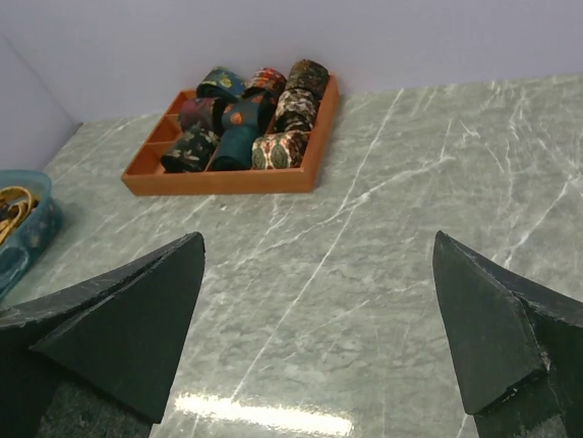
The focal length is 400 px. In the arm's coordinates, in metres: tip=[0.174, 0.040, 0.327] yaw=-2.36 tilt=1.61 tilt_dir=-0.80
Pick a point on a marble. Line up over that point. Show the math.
Marble: at (316, 340)
Going straight down, the gripper lands at: (408, 432)
Gap right in the image ≈ -0.095 m
Gap up in the image ≈ 0.099 m
Image right, in the arm's axes = (cos(yaw), sin(yaw)) = (cos(-2.36), sin(-2.36)) = (-0.710, -0.704)
Image up, in the arm's axes = (-sin(yaw), cos(yaw)) = (0.704, -0.710)
Move = gap right × image right + gap up × image up = -0.095 × (-0.710, -0.704) + 0.099 × (0.704, -0.710) = (0.137, -0.003) m
New position = tip + move = (0.174, 0.040) + (0.137, -0.003) = (0.311, 0.037) m
Length of the move = √(0.137² + (-0.003)²) = 0.137 m
Lined up already (within 0.02 m)? 0.137 ≥ 0.02, so no
